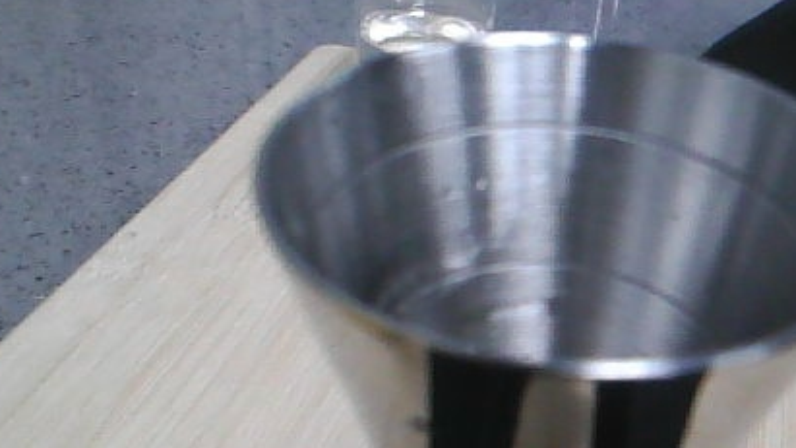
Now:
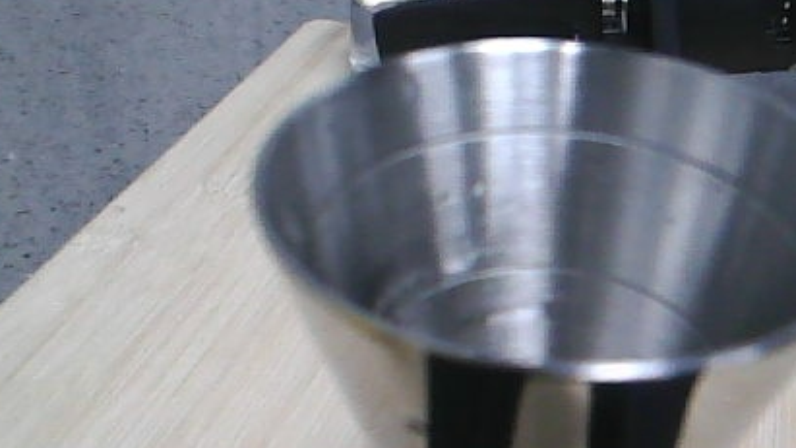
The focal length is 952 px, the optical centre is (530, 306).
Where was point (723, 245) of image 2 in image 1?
moved
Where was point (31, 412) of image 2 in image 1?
[43, 435]
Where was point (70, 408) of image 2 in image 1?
[82, 431]
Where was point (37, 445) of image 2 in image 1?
out of view
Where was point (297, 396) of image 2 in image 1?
[306, 419]
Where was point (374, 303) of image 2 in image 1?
moved
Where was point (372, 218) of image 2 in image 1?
moved
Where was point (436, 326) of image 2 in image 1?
moved
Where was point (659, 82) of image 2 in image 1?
moved
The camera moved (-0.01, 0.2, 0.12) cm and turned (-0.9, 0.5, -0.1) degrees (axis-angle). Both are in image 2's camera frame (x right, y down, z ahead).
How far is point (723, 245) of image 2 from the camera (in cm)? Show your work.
In image 1: it moved, so can't triangulate
Estimated depth: about 9.3 cm
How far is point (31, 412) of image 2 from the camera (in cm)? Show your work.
In image 1: (43, 435)
Lens distortion: small
Corrected for the turn = (43, 435) rotated by (0.9, -0.5, 0.1) degrees = (33, 419)
Shift in y = 419 - 412 = 7 px, too small to triangulate
Estimated depth: about 20.6 cm
